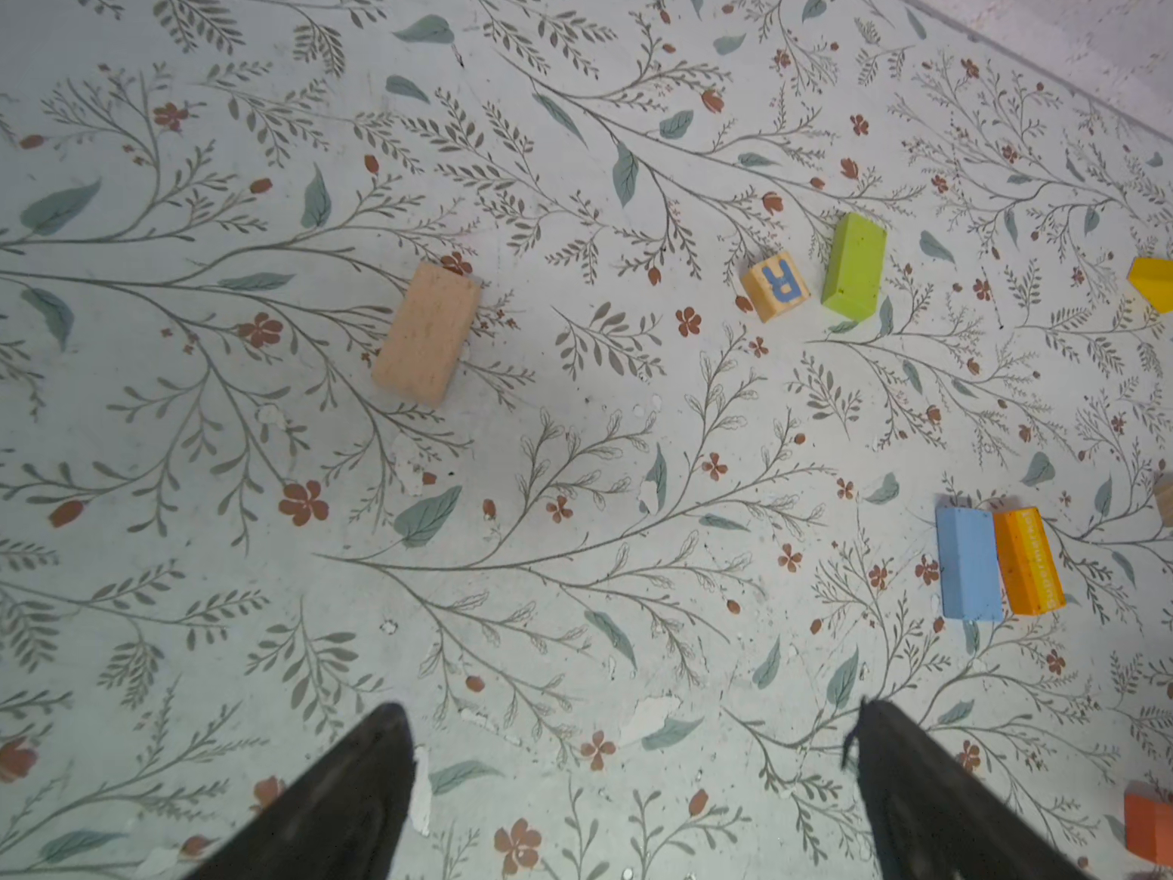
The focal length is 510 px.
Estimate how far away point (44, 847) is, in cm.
17.5
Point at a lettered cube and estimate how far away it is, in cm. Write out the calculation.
Pixel: (776, 286)
Opposite edges: (750, 298), (801, 273)
Size in pixels = sqrt((801 - 750)^2 + (298 - 273)^2) = 57 px
Physical size ≈ 3.5 cm
Depth = focal length * physical size / size in pixels = 510 * 3.5 / 57 = 31.3 cm
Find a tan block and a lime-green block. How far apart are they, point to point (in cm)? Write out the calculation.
Tan block: at (428, 327), depth ≈ 23.6 cm
Lime-green block: at (856, 261), depth ≈ 32.1 cm
Gap in the image plane ≈ 24.1 cm
Depth gap = 32.1 - 23.6 = 8.5 cm
Total distance = sqrt(gap in the image plane^2 + depth gap^2) = sqrt(24.1^2 + 8.5^2) = 25.6 cm
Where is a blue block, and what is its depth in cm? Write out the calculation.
Pixel: (962, 526)
Opposite edges: (941, 566), (998, 562)
Size in pixels = sqrt((998 - 941)^2 + (566 - 562)^2) = 57 px
Physical size ≈ 3.4 cm
Depth = focal length * physical size / size in pixels = 510 * 3.4 / 57 = 30.4 cm
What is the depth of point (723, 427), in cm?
28.5
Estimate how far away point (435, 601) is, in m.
0.23
